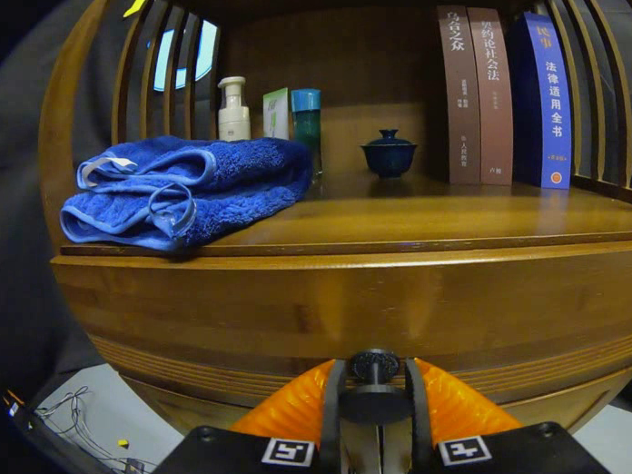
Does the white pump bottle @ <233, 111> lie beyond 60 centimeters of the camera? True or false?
false

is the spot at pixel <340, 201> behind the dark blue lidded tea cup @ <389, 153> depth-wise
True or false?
false

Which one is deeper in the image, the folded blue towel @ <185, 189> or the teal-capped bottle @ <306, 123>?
the teal-capped bottle

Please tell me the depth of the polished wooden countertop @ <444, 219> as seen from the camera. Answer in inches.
approximately 6.4 inches

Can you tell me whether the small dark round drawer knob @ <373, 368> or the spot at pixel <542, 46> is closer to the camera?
the small dark round drawer knob @ <373, 368>

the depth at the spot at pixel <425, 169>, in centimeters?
approximately 44.8 centimeters

